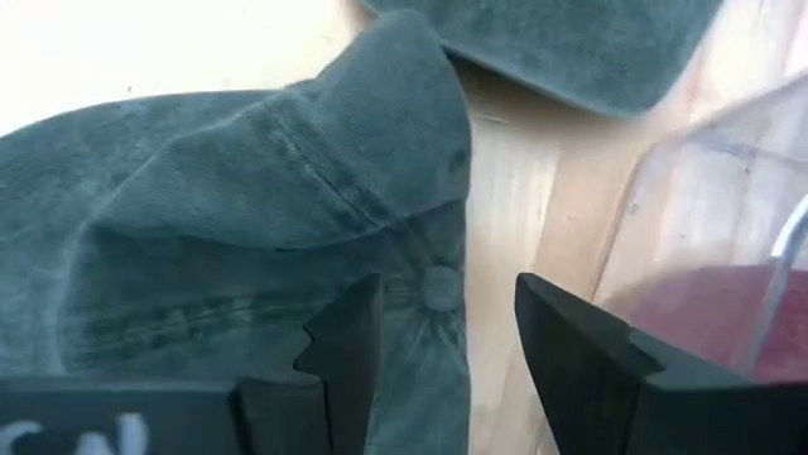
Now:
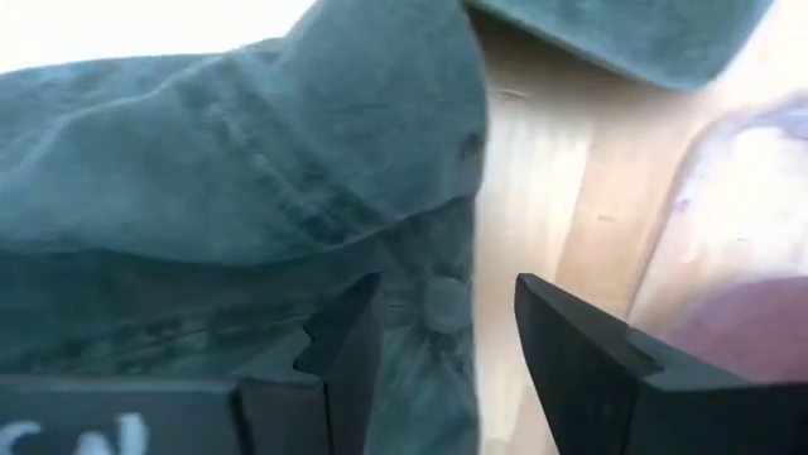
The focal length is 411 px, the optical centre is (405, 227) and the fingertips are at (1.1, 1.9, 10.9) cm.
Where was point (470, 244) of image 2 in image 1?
[462, 238]
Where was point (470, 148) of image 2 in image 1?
[458, 162]
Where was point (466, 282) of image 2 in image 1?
[459, 269]
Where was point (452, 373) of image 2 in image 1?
[448, 344]
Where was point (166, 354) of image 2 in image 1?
[222, 324]
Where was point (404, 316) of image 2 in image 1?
[409, 299]
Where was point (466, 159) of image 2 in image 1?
[456, 171]
